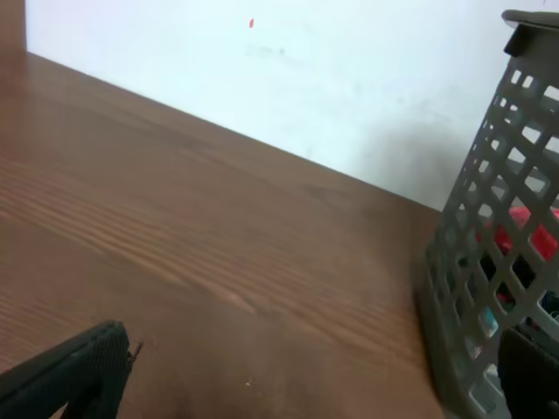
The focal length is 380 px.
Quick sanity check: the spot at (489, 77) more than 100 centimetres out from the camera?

no

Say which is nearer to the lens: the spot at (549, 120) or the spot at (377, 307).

the spot at (549, 120)

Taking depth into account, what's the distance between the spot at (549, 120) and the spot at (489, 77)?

about 32.8 centimetres

